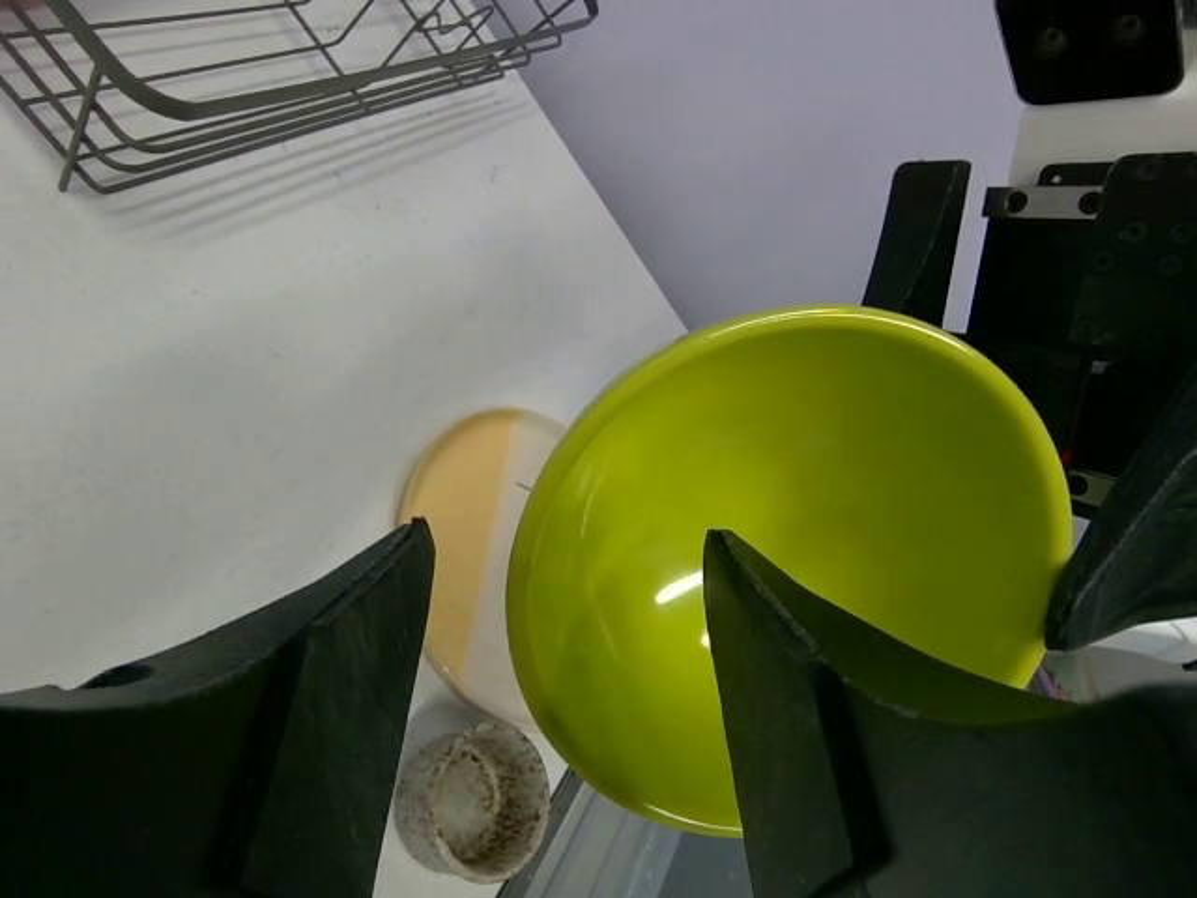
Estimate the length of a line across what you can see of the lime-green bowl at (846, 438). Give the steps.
Actual size: about 11.1 cm
Edge pixels: (520, 685), (1036, 417)
Size in pixels = sqrt((1036 - 520)^2 + (685 - 417)^2) = 581 px
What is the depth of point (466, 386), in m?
0.49
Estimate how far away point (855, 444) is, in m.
0.16
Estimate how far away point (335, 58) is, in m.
0.49
